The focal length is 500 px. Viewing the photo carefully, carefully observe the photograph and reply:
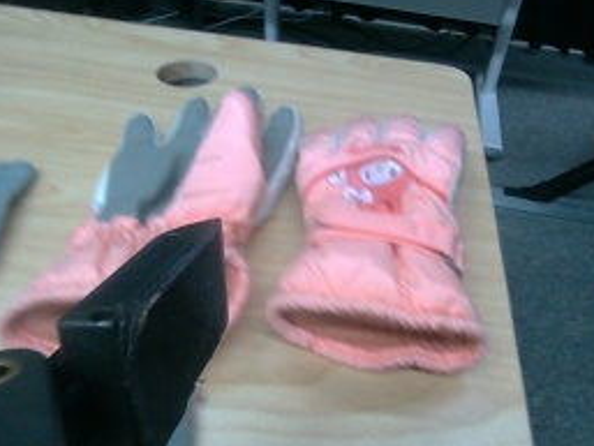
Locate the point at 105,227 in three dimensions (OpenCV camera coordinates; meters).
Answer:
(-0.090, 0.002, 0.253)

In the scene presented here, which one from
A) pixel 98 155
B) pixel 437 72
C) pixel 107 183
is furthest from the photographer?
pixel 437 72

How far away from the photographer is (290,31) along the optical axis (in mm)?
1909

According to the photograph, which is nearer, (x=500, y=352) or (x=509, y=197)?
(x=500, y=352)

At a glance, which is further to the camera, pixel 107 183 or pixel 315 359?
pixel 107 183

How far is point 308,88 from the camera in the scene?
43.2 cm

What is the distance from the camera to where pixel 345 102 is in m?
0.417

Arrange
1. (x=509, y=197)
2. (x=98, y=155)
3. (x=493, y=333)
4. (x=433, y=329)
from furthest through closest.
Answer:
(x=509, y=197), (x=98, y=155), (x=493, y=333), (x=433, y=329)

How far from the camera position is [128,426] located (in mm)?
68

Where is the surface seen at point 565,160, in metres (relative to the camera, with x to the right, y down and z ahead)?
(0.790, -0.185, 1.386)

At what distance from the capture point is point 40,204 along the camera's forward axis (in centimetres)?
31.9

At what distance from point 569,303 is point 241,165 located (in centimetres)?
97.7

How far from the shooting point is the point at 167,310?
74 millimetres

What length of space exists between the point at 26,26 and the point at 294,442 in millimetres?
468

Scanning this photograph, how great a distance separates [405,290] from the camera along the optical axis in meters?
0.209

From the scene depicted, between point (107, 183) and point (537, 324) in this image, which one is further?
point (537, 324)

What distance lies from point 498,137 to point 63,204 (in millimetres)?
1316

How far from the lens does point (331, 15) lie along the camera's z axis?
2.048 metres

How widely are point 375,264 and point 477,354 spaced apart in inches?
2.49

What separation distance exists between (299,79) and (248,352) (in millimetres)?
278

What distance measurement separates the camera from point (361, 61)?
18.77 inches

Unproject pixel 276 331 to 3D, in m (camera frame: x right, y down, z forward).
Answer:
(-0.009, 0.054, 0.251)

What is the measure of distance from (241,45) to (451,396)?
1.266 feet
